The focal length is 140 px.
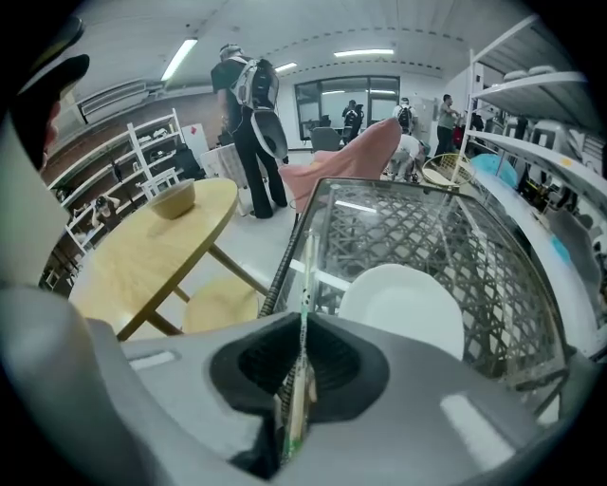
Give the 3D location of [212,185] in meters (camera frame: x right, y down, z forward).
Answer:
(-0.260, -0.159, 0.344)

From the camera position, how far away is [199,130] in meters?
2.427

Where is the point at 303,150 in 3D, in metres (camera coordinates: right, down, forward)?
(-0.050, -3.579, 4.995)

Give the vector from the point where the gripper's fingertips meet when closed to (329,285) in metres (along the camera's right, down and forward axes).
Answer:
(0.040, 0.006, 0.082)

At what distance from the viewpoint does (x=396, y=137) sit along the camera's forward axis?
0.552 meters

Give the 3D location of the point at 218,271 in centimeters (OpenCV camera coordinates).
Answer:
(-71.1, 23.7, 105.1)

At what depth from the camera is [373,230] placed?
0.872 ft

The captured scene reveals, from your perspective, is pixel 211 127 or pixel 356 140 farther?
pixel 211 127

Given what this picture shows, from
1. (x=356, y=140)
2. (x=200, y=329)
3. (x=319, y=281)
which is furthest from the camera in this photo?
(x=356, y=140)

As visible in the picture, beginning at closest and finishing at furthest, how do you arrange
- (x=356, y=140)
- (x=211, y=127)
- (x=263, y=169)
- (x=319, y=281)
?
(x=319, y=281), (x=356, y=140), (x=263, y=169), (x=211, y=127)

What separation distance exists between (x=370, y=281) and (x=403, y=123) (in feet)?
15.414

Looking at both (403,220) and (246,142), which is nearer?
(403,220)

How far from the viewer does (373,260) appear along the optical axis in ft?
0.699

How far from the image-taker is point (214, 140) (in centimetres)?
318.4

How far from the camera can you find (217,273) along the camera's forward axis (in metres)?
1.033

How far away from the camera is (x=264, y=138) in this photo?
0.999 m

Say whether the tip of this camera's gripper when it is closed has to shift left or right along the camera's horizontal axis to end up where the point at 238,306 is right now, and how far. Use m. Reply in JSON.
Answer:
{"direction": "left", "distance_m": 0.277}

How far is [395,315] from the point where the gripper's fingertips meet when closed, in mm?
124

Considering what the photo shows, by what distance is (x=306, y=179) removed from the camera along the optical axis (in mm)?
822

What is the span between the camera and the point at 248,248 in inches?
48.67

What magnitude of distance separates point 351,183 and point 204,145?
13.462 feet

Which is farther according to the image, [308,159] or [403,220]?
[308,159]

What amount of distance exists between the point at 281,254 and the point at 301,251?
0.939 metres

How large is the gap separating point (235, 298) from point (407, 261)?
0.637m

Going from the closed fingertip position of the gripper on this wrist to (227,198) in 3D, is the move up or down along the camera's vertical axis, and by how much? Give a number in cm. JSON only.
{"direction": "up", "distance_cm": 14.0}

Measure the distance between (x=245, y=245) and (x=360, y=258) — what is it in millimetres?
1235

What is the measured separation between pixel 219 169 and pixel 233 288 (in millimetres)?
1240
